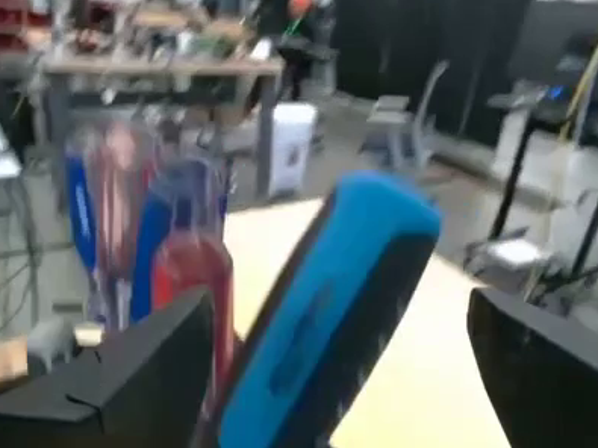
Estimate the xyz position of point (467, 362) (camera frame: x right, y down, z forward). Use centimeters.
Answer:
(28.5, 23.5, 82.6)

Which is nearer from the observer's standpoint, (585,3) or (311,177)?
(585,3)

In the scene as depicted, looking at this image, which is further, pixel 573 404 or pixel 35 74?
pixel 35 74

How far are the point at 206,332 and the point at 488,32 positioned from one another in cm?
452.7

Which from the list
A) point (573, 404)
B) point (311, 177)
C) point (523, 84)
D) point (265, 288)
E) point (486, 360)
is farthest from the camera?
point (311, 177)

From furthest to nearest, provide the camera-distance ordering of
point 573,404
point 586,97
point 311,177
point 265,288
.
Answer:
point 311,177
point 586,97
point 265,288
point 573,404

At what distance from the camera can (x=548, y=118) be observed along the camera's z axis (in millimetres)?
2381

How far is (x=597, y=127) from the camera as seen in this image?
2.211m

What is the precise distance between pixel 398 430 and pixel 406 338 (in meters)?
0.212

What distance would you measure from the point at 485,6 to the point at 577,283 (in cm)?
251.9

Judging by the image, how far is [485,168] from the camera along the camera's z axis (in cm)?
435.8

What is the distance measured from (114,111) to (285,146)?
1.210 metres

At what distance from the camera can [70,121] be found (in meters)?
2.493

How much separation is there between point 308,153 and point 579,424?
11.659 ft

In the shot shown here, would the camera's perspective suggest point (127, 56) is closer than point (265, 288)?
No

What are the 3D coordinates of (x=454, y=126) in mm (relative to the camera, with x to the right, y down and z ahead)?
(1404, -880, 4406)

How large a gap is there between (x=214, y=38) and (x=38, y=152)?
1.314m

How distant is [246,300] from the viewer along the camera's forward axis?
982 millimetres

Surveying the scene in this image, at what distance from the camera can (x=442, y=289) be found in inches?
40.84

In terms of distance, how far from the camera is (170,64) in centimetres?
255.2

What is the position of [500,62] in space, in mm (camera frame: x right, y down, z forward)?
(1669, -1338, 4042)

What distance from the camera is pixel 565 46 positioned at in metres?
2.415

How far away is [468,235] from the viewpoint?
127.17 inches
